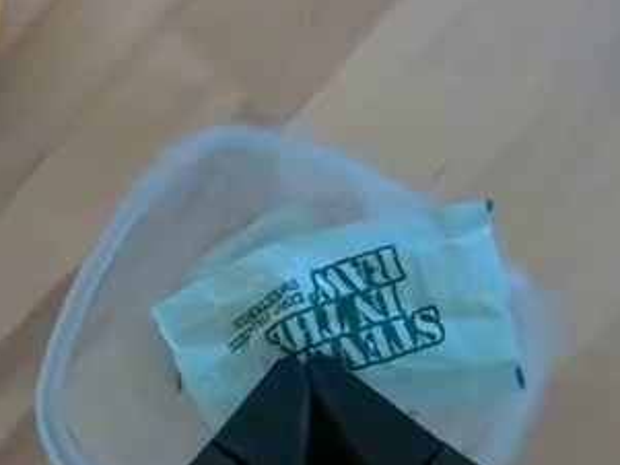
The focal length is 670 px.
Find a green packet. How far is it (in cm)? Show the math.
Pixel: (375, 293)
Edges: (176, 360), (508, 294)
Size in pixels = √((508 - 176)² + (360 - 294)²) = 338 px
Physical size ≈ 5.5 cm
Distance from the camera = focal length · physical size / size in pixels = 670 · 5.5 / 338 = 10.9 cm
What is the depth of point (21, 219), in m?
0.196
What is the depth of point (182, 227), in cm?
18.6
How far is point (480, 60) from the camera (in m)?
0.172
